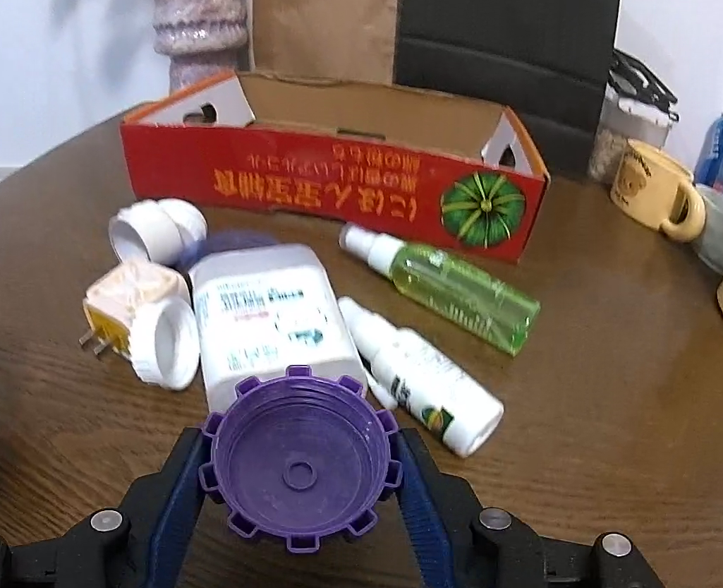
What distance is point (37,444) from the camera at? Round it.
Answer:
15 centimeters.
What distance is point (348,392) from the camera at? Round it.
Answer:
12 centimeters.
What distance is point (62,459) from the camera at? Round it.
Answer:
15 centimeters.
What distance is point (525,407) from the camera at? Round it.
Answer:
20 centimeters.
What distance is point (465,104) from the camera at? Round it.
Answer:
44 centimeters.
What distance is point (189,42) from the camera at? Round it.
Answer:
46 centimeters.
